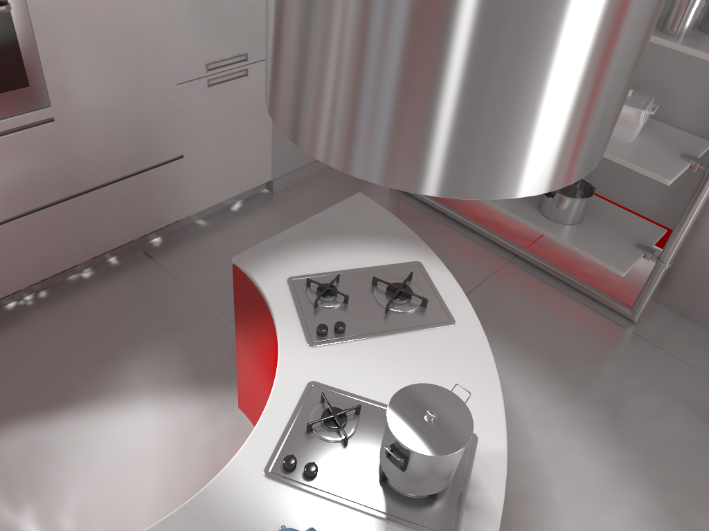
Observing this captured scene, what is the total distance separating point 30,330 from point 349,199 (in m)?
1.64

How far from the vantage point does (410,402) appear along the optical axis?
1.34 meters

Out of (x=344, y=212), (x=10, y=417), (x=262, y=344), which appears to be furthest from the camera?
(x=10, y=417)

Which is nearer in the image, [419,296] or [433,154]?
[433,154]

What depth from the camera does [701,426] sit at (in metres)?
2.74

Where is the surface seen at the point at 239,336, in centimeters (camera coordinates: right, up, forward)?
(-41, -25, 218)

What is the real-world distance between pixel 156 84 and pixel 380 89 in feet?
7.49

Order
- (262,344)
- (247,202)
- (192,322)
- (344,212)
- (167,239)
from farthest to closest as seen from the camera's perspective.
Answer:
(247,202) > (167,239) > (192,322) > (344,212) > (262,344)

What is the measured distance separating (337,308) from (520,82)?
111 centimetres

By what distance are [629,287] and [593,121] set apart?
111 inches

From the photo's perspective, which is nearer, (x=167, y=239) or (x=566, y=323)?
(x=566, y=323)

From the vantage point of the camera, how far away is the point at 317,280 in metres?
1.92

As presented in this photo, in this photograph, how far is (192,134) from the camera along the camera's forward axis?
315 centimetres

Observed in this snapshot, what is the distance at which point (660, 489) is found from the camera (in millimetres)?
2476

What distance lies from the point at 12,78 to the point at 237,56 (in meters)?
1.09

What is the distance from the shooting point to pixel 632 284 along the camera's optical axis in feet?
11.4

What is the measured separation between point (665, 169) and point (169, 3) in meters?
2.26

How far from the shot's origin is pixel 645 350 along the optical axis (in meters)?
3.08

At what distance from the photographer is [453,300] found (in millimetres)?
1913

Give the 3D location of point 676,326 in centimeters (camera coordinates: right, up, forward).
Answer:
(170, -32, 324)

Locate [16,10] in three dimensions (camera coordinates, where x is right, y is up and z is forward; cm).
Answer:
(-124, 94, 225)

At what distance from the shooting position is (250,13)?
120 inches

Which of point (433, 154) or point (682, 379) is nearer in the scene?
point (433, 154)
